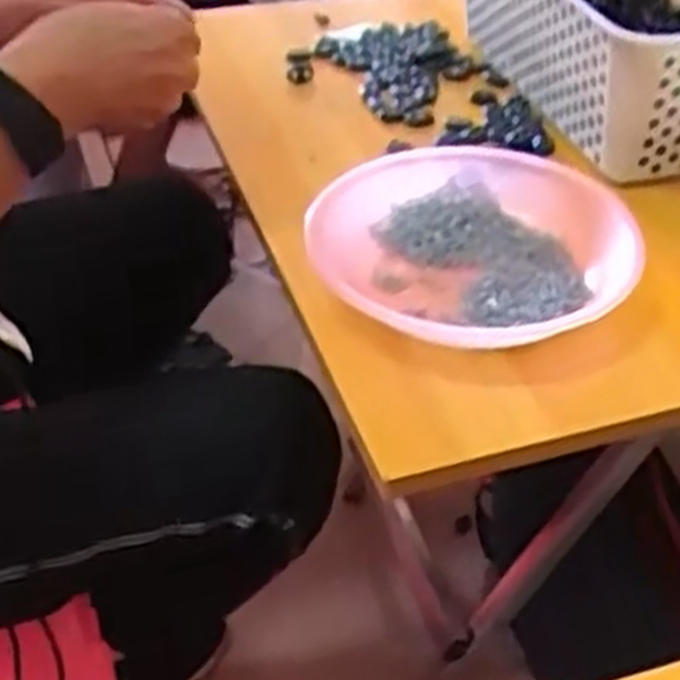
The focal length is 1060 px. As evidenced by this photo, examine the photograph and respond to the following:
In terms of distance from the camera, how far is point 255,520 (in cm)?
65.7

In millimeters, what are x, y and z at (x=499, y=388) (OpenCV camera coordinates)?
(85, 26, 557)

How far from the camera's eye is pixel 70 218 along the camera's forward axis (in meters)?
0.89

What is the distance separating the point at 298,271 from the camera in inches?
27.22

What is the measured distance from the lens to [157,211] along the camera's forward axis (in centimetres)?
90.5

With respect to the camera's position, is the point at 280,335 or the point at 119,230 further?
the point at 280,335

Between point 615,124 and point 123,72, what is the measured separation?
0.982 feet

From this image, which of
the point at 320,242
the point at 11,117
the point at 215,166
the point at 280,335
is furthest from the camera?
the point at 215,166

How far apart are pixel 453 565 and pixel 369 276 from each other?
629 millimetres

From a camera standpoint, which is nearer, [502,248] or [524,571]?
[502,248]

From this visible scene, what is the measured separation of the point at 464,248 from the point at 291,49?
0.921 ft

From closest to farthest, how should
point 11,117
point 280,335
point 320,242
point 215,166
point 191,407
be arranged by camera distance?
point 11,117 → point 320,242 → point 191,407 → point 280,335 → point 215,166

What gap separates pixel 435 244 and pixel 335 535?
0.63m

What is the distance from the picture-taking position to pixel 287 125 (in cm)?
77.1

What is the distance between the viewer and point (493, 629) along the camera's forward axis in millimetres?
933

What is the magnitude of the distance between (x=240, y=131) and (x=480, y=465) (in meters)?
0.37

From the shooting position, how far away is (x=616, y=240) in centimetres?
59.3

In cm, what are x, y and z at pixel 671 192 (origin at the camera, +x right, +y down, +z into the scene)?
(22.5, -10.0, 70.8)

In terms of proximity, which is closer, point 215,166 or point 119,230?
point 119,230

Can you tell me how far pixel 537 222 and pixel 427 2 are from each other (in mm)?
460

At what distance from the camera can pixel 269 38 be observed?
840mm

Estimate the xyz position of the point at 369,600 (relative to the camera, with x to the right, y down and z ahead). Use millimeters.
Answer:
(35, 304, 1241)

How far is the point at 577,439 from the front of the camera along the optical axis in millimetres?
537
